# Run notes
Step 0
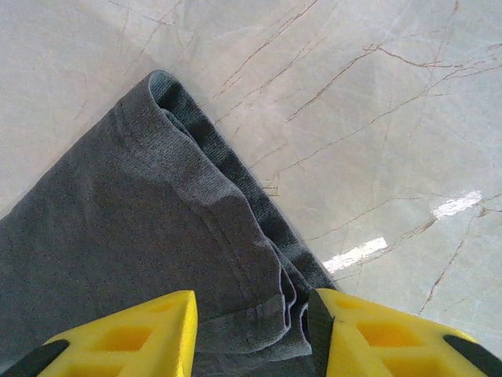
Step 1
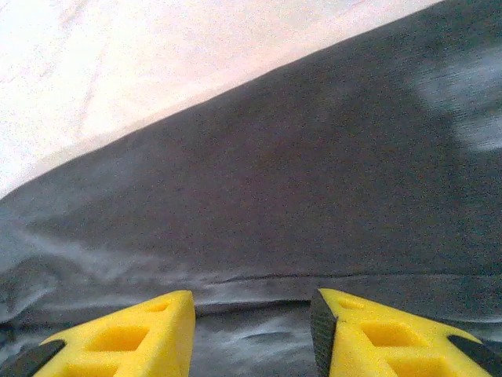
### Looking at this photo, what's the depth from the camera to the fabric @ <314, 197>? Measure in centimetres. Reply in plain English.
Close to 14.9 cm.

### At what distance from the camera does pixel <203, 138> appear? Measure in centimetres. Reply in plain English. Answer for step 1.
Maybe 16.4 cm.

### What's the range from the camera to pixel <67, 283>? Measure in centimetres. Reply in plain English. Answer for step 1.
Looks like 23.4 cm.

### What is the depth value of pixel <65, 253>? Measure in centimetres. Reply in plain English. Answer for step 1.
That's 21.4 cm.

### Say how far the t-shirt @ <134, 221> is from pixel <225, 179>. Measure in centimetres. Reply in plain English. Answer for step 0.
About 4.9 cm apart.

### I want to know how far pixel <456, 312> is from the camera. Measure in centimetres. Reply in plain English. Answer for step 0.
Roughly 12.5 cm.

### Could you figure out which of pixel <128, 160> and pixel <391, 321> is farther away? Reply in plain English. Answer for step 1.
Probably pixel <128, 160>.

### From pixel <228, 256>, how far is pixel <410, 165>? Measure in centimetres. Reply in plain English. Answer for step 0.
approx 7.9 cm

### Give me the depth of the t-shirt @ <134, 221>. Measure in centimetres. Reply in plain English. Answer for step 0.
Somewhere near 13.8 cm.

